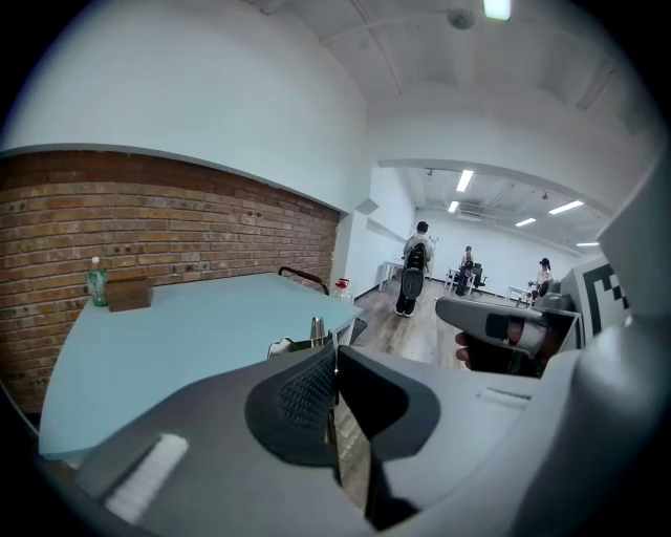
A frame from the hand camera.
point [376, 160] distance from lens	1.7 meters
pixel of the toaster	Not in frame
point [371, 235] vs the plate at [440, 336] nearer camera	Plate not found
